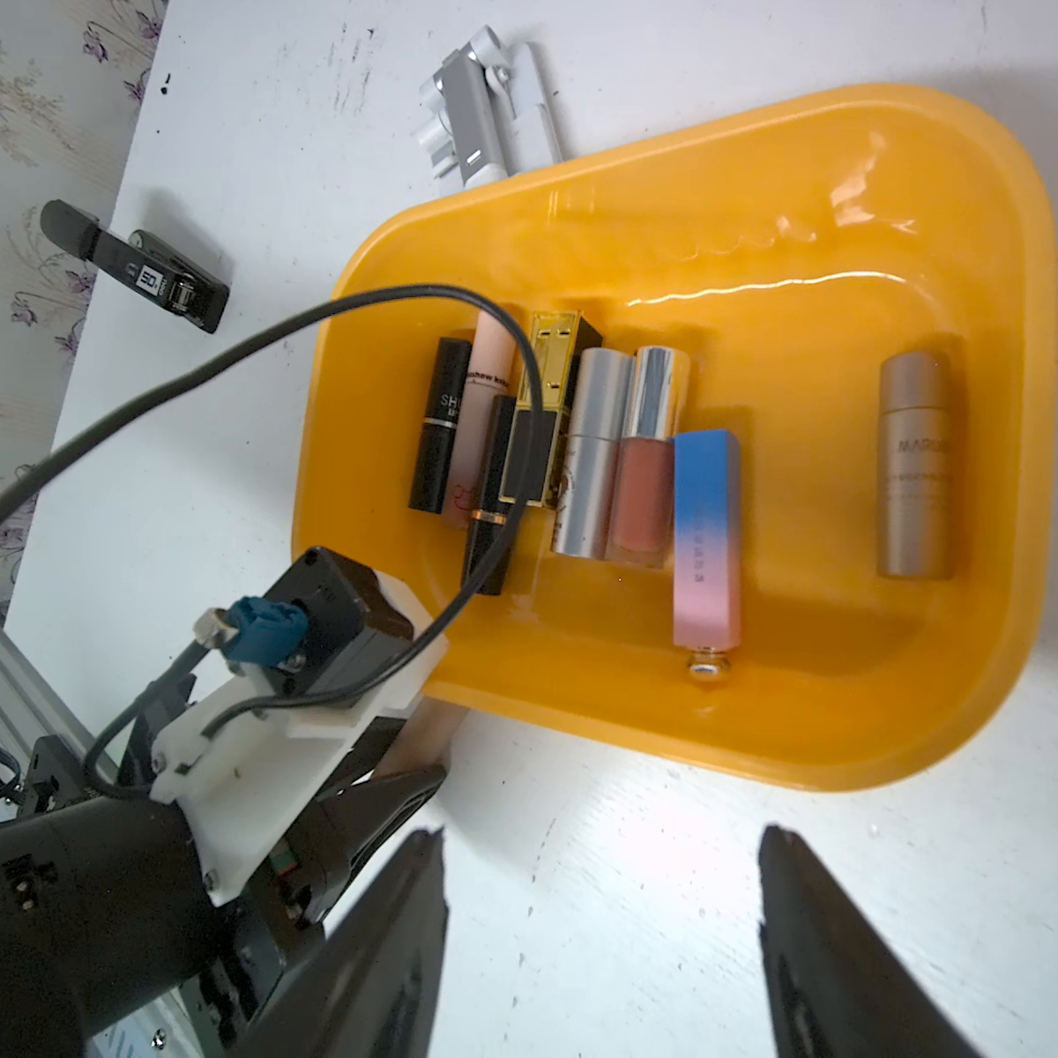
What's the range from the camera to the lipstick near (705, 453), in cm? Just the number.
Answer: 20.2
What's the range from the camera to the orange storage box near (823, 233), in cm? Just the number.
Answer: 19.4
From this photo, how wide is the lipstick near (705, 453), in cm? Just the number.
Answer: 2.1
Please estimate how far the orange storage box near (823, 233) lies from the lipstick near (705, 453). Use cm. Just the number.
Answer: 7.6
